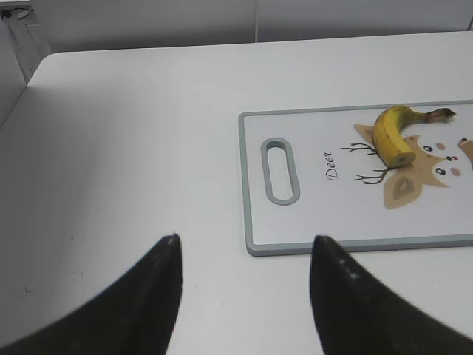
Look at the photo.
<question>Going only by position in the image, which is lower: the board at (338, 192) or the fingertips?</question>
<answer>the fingertips</answer>
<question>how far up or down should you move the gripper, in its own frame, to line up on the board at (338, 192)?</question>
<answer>0.107m down</answer>
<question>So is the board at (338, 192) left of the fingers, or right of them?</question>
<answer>right</answer>
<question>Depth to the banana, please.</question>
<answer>around 0.429m</answer>
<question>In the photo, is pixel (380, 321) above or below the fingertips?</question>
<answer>below</answer>
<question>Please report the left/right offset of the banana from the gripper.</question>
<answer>0.182m right</answer>
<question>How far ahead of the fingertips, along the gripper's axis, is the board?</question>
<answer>around 0.290m</answer>
